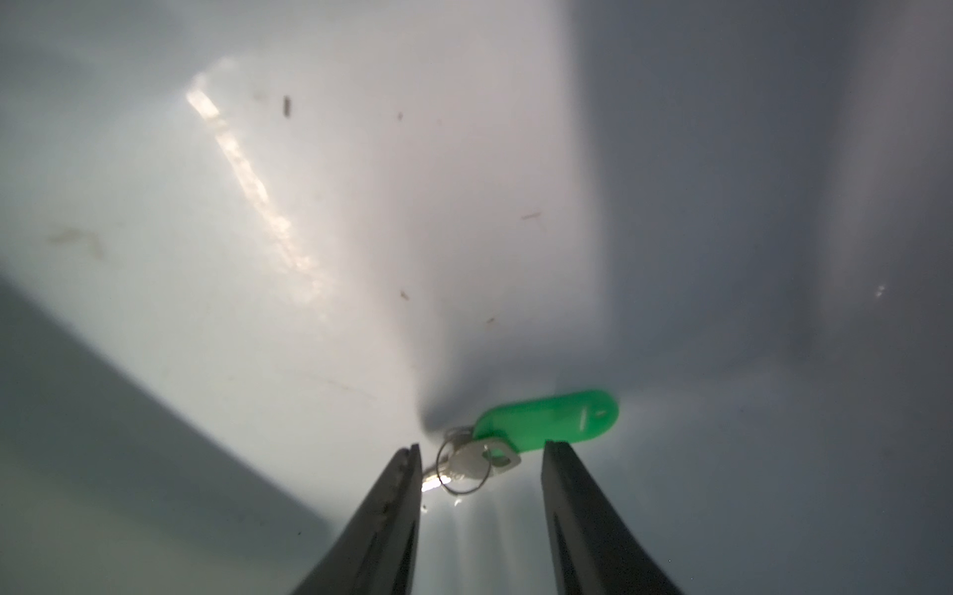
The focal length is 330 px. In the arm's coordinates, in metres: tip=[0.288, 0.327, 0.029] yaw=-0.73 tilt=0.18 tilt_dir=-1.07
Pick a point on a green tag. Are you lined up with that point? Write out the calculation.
Green tag: pixel (547, 419)
Going straight down, the gripper lands at: (482, 439)
Offset right in the picture ≈ 0.021 m
Offset up in the picture ≈ 0.004 m
Picture right, in the arm's axes = (cos(yaw), sin(yaw)) = (cos(-0.73), sin(-0.73)) = (0.745, -0.667)
Picture up, in the arm's axes = (-sin(yaw), cos(yaw)) = (0.667, 0.745)
Move = offset right · picture right + offset up · picture up = 0.021 · (0.745, -0.667) + 0.004 · (0.667, 0.745) = (0.018, -0.011) m
Goal = tip + move = (0.288, 0.327) + (0.018, -0.011) = (0.306, 0.316) m
Length of the move = √(0.018² + (-0.011)²) = 0.021 m
Lined up (within 0.02 m)? 0.021 ≥ 0.02, so no
